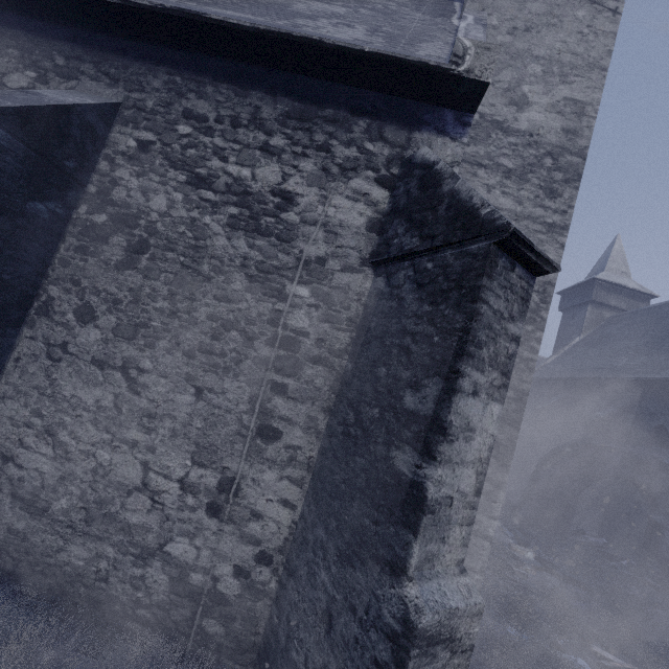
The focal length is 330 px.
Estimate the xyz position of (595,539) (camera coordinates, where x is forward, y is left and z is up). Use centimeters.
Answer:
(1238, -965, -760)

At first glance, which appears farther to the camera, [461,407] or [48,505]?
[48,505]

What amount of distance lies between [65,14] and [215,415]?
5.55 m

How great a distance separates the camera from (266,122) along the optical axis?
411 centimetres

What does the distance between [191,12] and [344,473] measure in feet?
17.2

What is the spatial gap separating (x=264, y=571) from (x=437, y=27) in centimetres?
904

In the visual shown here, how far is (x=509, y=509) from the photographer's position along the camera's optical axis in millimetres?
12719

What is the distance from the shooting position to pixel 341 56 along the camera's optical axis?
3693 mm

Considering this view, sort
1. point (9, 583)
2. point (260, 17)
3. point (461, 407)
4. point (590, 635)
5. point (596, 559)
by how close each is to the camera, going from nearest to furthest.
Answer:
point (461, 407) < point (9, 583) < point (260, 17) < point (590, 635) < point (596, 559)

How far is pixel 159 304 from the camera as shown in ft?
12.7

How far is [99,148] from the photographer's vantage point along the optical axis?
4.15 metres

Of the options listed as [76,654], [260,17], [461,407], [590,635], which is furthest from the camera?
[590,635]

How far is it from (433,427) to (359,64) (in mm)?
3928

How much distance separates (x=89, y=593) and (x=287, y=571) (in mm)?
2128

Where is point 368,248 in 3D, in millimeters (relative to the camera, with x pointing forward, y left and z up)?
(3826, -389, 986)

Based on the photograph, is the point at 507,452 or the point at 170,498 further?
the point at 507,452

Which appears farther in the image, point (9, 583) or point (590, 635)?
point (590, 635)

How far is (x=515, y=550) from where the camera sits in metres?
9.90

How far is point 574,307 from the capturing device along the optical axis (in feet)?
84.4

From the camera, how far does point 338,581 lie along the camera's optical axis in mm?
2717

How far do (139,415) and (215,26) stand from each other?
14.7 ft

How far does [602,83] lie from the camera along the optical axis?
6453 millimetres

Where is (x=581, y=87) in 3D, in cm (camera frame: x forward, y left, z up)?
(647, -478, 478)
